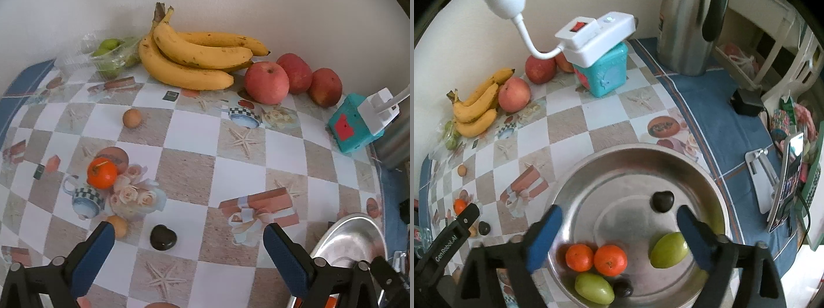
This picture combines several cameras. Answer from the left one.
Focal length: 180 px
Can you estimate how wide the dark plum @ (163,237) actually is? A rough figure will do. Don't use digits.
Twenty-seven millimetres.
